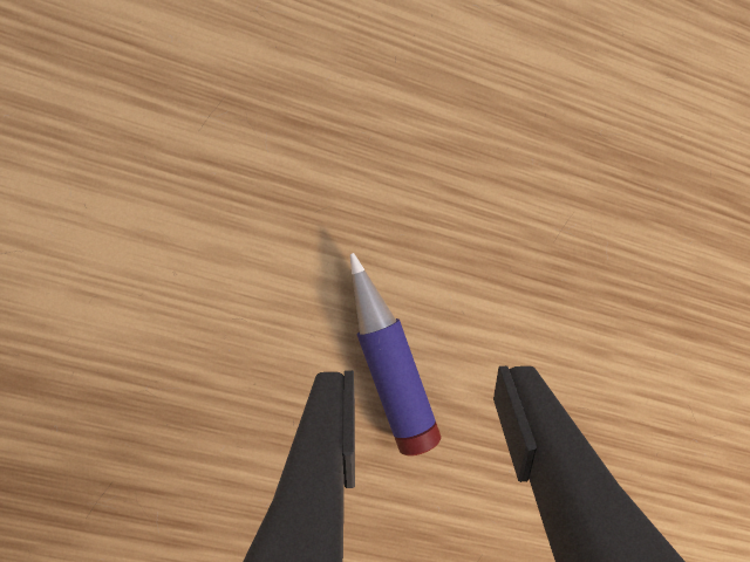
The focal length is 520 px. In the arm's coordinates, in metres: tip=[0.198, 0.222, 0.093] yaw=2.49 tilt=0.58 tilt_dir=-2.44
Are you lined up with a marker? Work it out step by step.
Marker: at (393, 369)
Spot straight below the gripper: (340, 316)
Error right in the image ~ 0.018 m
Error up in the image ~ -0.020 m
Image right, in the arm's axes = (cos(yaw), sin(yaw)) = (cos(2.49), sin(2.49)) = (-0.795, 0.606)
Image up, in the arm's axes = (-sin(yaw), cos(yaw)) = (-0.606, -0.795)
Move = error right * image right + error up * image up = 0.018 * (-0.795, 0.606) + (-0.020) * (-0.606, -0.795) = (-0.002, 0.027) m
New position = tip + move = (0.198, 0.222) + (-0.002, 0.027) = (0.196, 0.249) m
Length of the move = sqrt((-0.002)**2 + 0.027**2) = 0.027 m
Lined up (within 0.02 m)? 0.027 >= 0.02, so no
